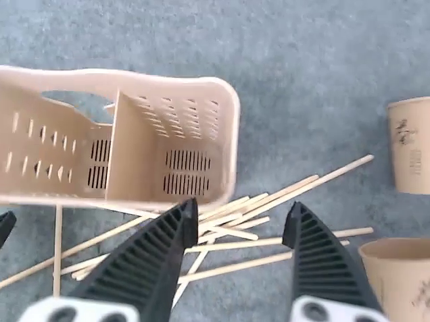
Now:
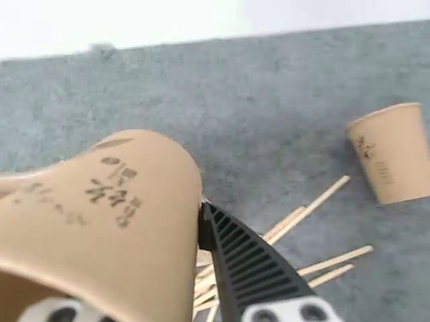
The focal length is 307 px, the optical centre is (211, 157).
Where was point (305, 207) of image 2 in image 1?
[318, 176]
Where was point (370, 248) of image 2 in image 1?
[371, 230]
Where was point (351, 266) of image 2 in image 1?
[347, 242]
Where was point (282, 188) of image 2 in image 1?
[301, 151]
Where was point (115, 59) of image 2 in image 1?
out of view
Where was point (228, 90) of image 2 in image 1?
[270, 28]
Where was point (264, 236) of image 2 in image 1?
[271, 195]
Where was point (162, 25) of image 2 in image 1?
out of view
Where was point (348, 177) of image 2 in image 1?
[371, 157]
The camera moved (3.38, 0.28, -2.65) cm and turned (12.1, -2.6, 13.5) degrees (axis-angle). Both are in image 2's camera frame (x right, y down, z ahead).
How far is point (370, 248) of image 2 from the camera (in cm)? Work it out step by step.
Same point in image 1: (371, 230)
Lens distortion: small
With the camera's turn undone = (371, 230) rotated by (-12.1, 2.6, -13.5) degrees = (422, 259)
Parallax in x = 422 − 370 = 52 px
Pixels from centre = 422 − 211 = 211 px
Depth = (focal length × move right − pixels from centre × move ahead) ÷ parallax = (307 × 3.38 − 211 × (-2.65)) ÷ 52 = (1037.66 − (-559.15)) ÷ 52 = 1596.81 ÷ 52 = 30.7 cm
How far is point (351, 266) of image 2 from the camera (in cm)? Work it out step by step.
Same point in image 1: (347, 242)
Lens distortion: small
With the camera's turn undone = (347, 242) rotated by (-12.1, 2.6, -13.5) degrees = (401, 279)
Parallax in x = 401 − 351 = 50 px
Pixels from centre = 401 − 211 = 190 px
Depth = (focal length × move right − pixels from centre × move ahead) ÷ parallax = (307 × 3.38 − 190 × (-2.65)) ÷ 50 = (1037.66 − (-503.5)) ÷ 50 = 1541.16 ÷ 50 = 30.8 cm
